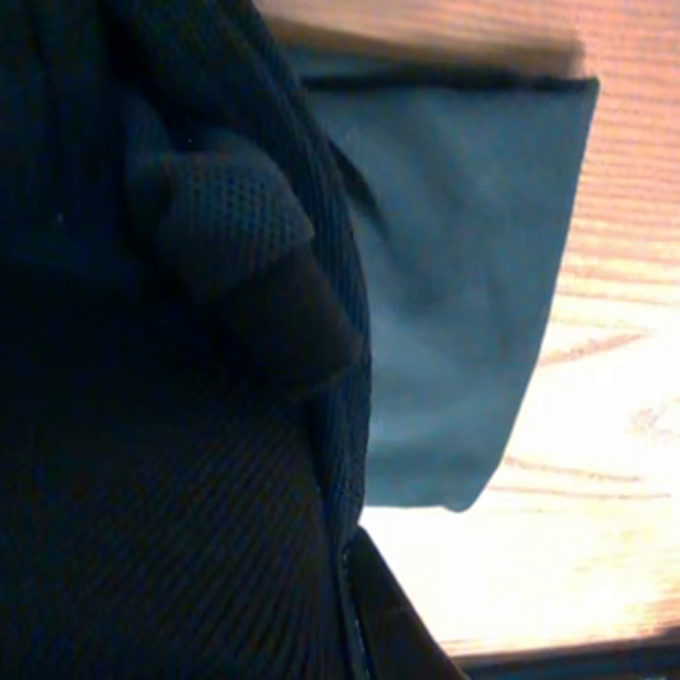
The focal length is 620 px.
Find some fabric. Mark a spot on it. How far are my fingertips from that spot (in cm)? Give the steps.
Where the fingertips would meet: pixel (306, 558), depth ≈ 9.5 cm
Fabric: pixel (456, 138), depth ≈ 19.1 cm
Forward = object depth − fingertip depth = 19.1 − 9.5 = 9.6 cm
Right of the fingertips ≈ 4.6 cm
Down from the fingertips ≈ -9.7 cm
Straight-line distance = √(forward² + right² + down²) = √(9.6² + 4.6² + (-9.7)²) = 14.4 cm
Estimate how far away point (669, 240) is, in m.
0.24
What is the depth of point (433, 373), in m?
0.22
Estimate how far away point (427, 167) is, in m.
0.19
